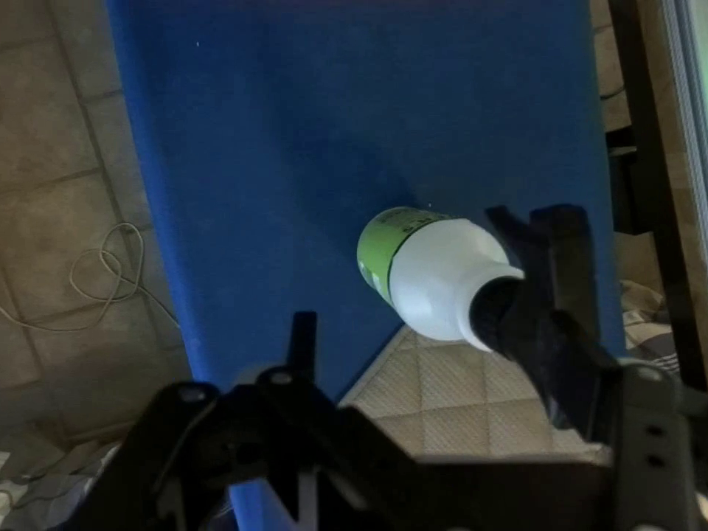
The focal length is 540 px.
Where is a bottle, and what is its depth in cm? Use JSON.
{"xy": [431, 257], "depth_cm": 27.7}
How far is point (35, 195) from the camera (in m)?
1.217
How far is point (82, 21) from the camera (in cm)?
115.7
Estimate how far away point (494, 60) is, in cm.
38.9
